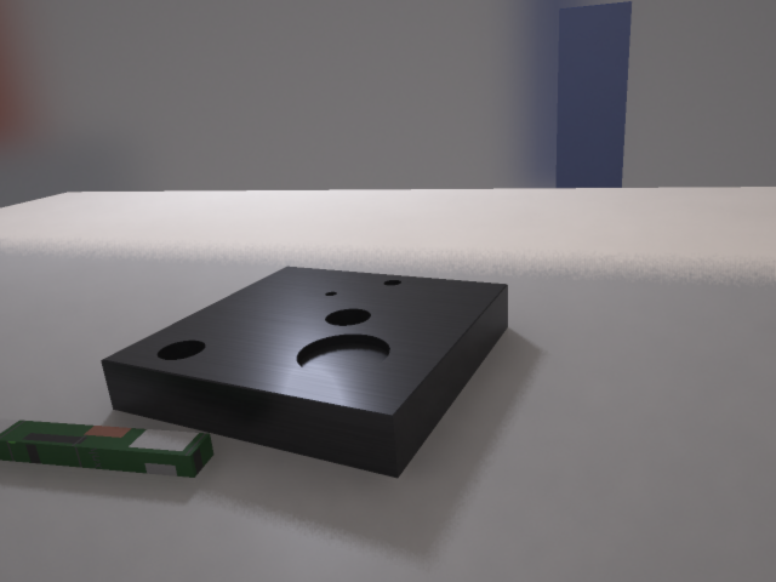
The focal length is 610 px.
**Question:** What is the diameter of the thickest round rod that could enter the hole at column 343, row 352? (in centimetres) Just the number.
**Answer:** 3.3

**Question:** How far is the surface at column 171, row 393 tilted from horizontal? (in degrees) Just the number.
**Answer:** 90

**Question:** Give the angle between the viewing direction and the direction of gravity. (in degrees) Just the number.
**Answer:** 71

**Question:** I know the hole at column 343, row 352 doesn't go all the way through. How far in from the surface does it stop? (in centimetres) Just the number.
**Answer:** 0.4

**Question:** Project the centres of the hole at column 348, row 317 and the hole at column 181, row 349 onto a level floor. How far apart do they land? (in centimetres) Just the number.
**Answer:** 6.6

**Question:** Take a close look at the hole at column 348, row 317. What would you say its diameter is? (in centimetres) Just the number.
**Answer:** 1.9

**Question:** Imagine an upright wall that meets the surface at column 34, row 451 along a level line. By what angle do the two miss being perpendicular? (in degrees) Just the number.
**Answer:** 90

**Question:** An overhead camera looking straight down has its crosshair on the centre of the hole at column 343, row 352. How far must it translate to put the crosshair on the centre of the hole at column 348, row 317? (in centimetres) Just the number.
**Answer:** 3.4

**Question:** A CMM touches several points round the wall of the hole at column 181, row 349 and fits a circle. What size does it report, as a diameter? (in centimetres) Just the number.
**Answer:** 1.8

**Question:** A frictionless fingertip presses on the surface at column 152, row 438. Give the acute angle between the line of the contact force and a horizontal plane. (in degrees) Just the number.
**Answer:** 90

